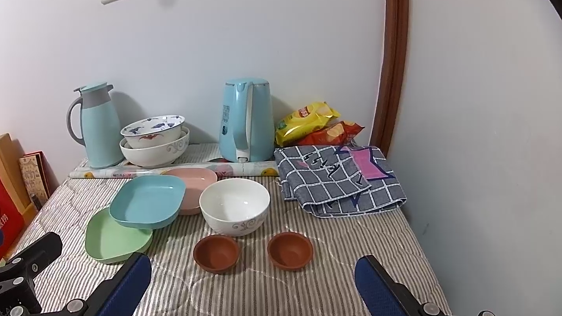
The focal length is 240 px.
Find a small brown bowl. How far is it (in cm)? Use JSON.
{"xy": [290, 251], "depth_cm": 38.0}
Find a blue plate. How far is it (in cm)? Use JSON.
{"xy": [149, 201], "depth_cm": 44.3}
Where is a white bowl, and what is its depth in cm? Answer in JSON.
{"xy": [233, 204], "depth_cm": 46.1}
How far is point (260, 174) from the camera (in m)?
0.56
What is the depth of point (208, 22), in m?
0.53
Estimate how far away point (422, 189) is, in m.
0.53
